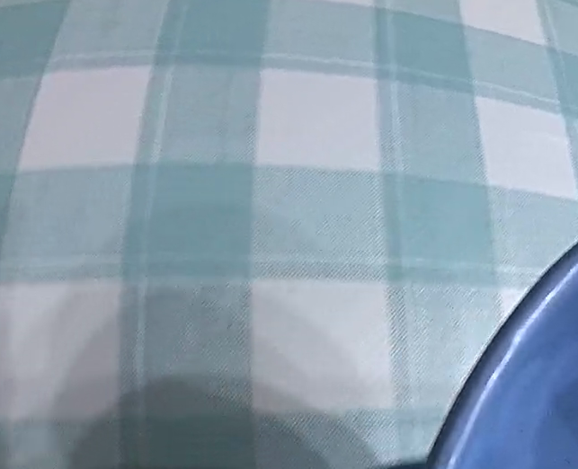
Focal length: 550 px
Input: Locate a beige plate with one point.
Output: Not in this picture.
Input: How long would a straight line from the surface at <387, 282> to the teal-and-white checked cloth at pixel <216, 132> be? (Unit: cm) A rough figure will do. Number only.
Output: 14
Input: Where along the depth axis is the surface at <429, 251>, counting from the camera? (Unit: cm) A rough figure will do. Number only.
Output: 33
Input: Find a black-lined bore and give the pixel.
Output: No black-lined bore in this image.
